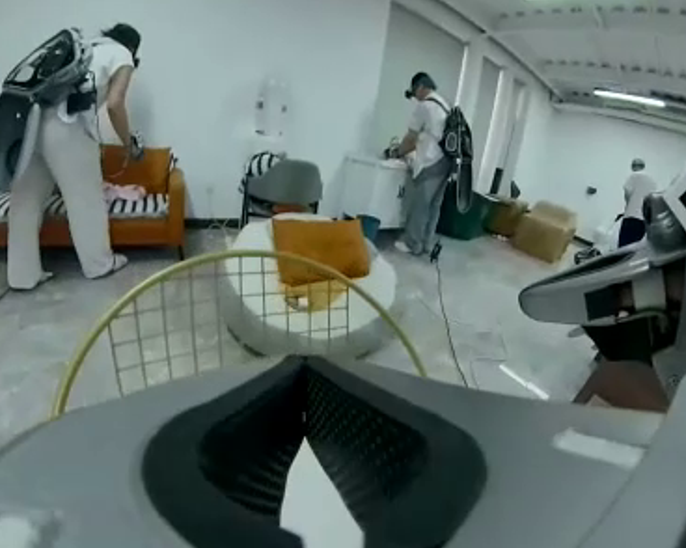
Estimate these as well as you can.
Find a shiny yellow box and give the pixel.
no shiny yellow box in view

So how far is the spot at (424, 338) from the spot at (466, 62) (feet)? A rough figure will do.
12

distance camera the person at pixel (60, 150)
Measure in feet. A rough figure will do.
3

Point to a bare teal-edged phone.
not visible

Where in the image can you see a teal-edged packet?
teal-edged packet not found

